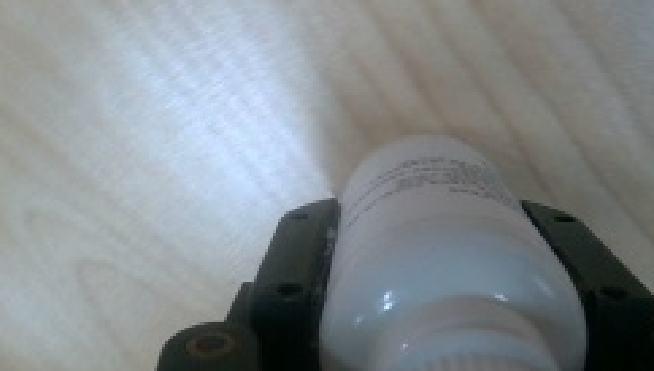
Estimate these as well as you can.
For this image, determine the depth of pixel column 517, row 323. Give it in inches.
2.5 in.
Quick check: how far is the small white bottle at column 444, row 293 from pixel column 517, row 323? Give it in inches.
My estimate is 0.4 in.
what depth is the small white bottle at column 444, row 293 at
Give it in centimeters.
Depth: 6.8 cm.
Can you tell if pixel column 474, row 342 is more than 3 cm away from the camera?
Yep
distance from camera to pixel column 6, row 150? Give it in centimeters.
I'd estimate 12.8 cm.
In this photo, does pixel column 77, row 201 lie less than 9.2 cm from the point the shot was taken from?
Nope
